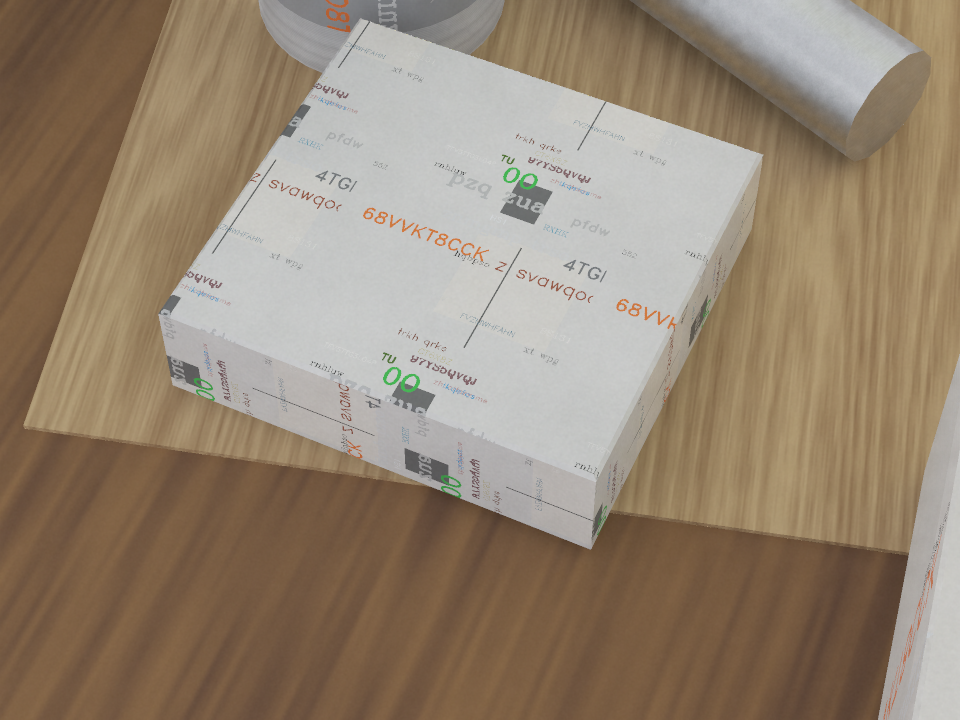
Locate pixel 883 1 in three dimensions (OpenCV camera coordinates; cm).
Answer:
(9.0, -8.0, 49.0)

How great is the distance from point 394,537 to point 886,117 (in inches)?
5.45

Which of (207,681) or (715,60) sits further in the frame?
(715,60)

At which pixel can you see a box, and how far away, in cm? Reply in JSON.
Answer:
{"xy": [465, 278], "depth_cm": 41.3}

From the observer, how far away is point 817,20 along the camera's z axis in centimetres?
45.0

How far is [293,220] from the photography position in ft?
1.382

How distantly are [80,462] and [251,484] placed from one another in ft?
0.109

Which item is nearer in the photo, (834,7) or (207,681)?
(207,681)

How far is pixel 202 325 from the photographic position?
1.335 feet

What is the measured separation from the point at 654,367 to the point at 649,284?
0.061ft

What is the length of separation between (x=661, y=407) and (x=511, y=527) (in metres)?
0.039

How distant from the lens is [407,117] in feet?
1.433

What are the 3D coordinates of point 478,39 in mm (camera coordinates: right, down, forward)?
(0, -70, 480)

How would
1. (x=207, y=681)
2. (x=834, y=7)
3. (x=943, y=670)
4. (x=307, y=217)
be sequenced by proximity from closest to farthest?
(x=943, y=670), (x=207, y=681), (x=307, y=217), (x=834, y=7)

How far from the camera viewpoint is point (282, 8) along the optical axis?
470mm

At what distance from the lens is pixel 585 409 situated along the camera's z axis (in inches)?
15.58

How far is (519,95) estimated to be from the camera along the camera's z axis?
44.0 cm

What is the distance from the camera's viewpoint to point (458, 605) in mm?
402
